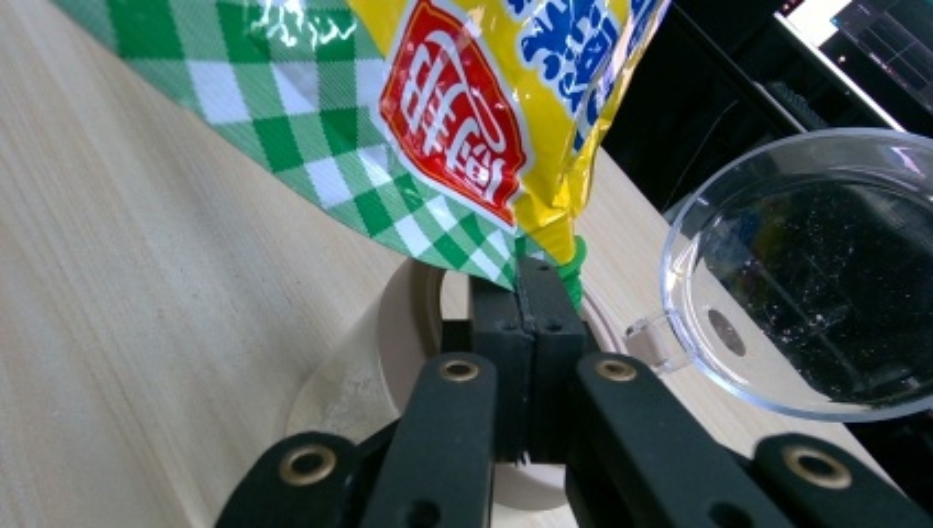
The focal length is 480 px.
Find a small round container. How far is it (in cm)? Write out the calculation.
Position in the image: (797, 262)
Endpoints: (796, 137), (796, 414)
Size in the image = 414 − 137 = 277 px
Physical size ≈ 7.8 cm
Distance = focal length × physical size ÷ size in the image = 480 × 7.8 ÷ 277 = 13.5 cm
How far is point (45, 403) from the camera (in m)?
0.137
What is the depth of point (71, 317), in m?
0.153
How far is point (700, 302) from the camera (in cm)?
15.0
